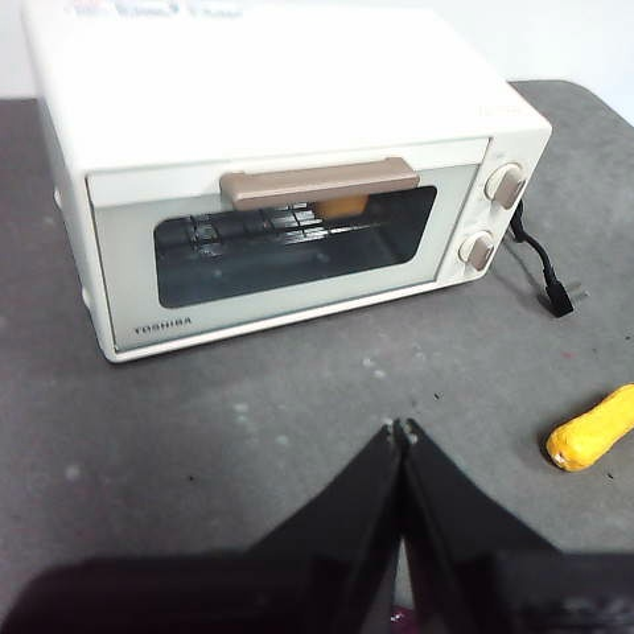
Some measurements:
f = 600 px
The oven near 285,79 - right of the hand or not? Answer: No.
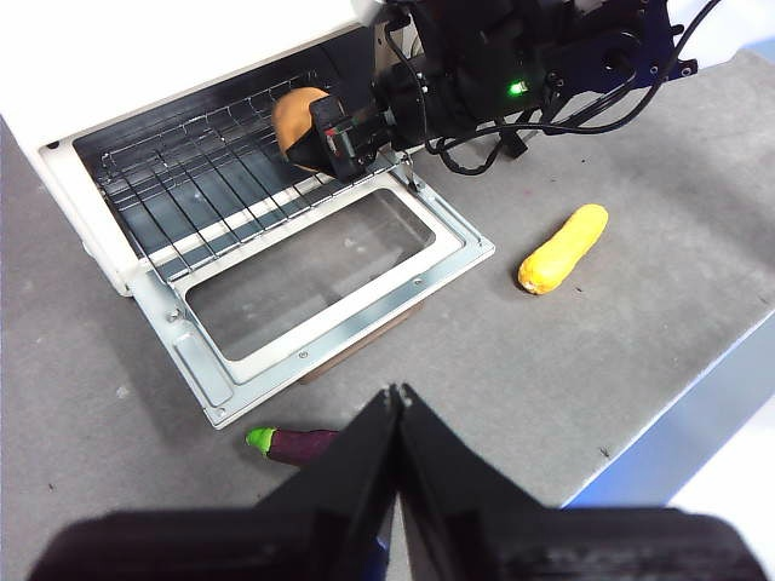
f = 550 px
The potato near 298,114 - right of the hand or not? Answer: No.
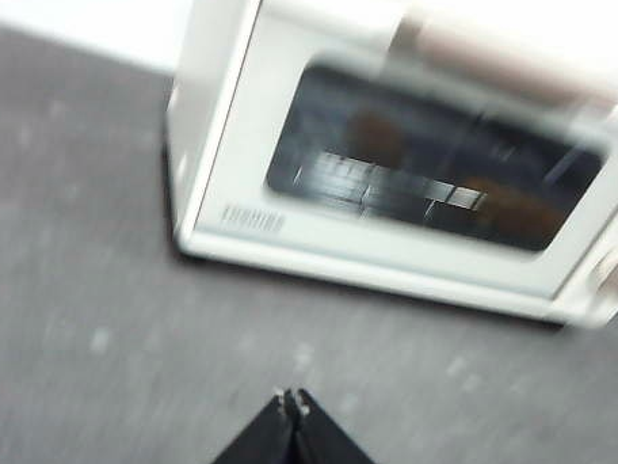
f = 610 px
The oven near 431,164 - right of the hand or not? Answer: Yes.
